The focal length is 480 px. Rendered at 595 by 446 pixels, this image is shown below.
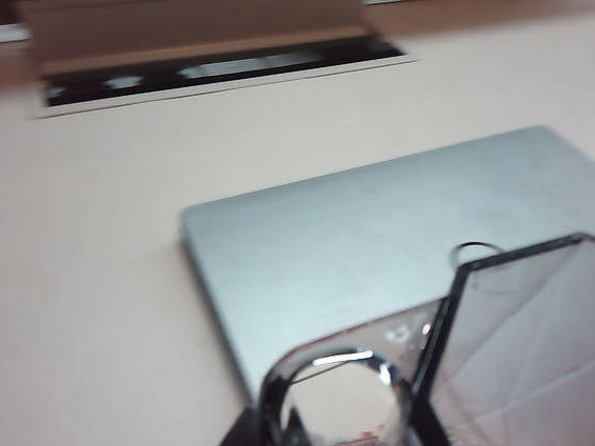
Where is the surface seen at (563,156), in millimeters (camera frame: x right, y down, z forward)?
(218, -55, 387)

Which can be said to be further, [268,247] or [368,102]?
[368,102]

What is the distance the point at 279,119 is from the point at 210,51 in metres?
0.152

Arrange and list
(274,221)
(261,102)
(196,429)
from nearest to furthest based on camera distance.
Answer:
(196,429) < (274,221) < (261,102)

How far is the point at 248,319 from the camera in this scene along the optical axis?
25.6 cm

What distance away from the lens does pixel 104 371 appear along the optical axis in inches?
9.94

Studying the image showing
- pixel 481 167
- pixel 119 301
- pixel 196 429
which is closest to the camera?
pixel 196 429

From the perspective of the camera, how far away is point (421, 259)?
294mm

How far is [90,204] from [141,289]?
0.090m

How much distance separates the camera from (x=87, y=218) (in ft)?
1.093

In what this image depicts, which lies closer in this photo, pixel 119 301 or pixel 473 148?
pixel 119 301

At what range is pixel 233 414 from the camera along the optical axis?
9.39 inches

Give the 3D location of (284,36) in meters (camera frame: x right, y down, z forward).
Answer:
(-0.015, -0.220, 0.572)

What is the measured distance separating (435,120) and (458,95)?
0.204ft

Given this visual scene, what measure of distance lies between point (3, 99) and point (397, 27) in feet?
1.457

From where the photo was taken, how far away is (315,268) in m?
0.284

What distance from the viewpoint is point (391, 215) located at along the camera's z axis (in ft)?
1.057

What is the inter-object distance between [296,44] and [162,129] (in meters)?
0.221

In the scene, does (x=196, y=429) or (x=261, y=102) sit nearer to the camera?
(x=196, y=429)

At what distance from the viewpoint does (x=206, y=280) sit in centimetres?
27.3

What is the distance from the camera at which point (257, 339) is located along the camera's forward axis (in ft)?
0.809

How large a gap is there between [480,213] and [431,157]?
6.7 cm

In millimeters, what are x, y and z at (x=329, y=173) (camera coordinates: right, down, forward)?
(26, -40, 385)
